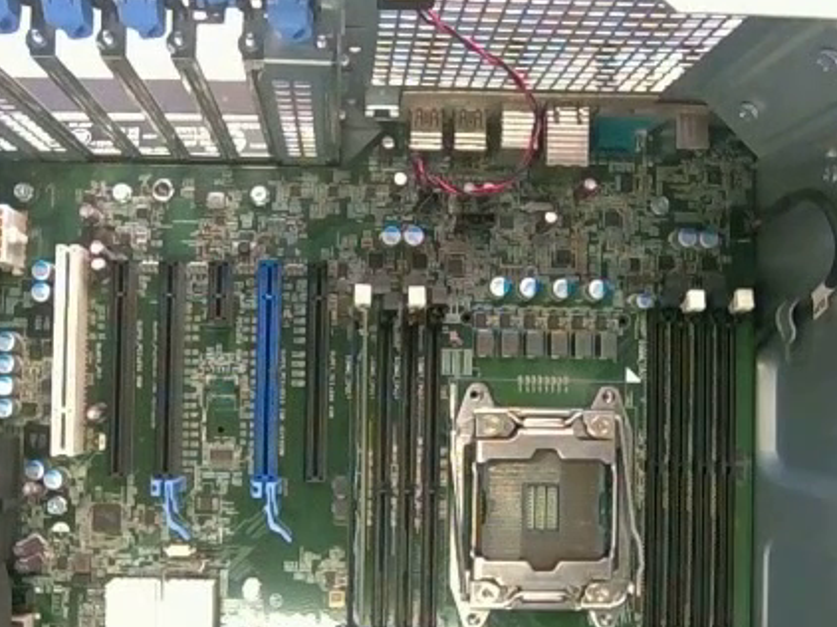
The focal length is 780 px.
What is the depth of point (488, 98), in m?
0.303
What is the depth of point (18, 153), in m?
0.323
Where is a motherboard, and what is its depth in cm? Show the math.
Position in the image: (316, 403)
Edges: (25, 456), (751, 449)
Size in the image = sqrt((751 - 25)^2 + (456 - 449)^2) = 726 px
Real size ≈ 30.9 cm
Distance = focal length * real size / size in the image = 780 * 30.9 / 726 = 33.2 cm
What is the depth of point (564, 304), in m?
0.334
